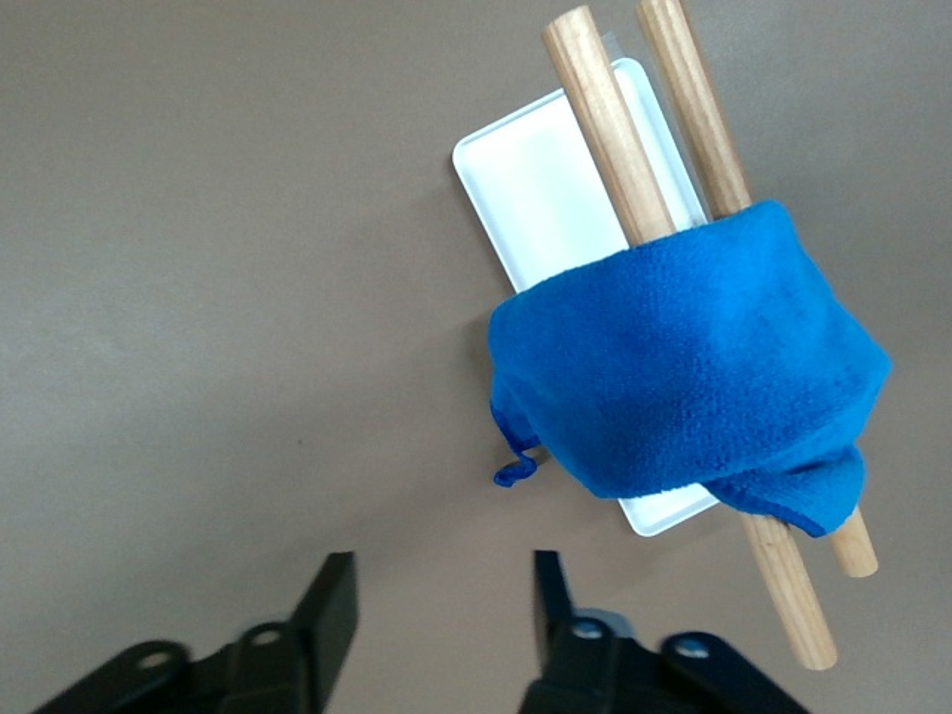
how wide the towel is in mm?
83 mm
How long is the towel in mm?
149 mm
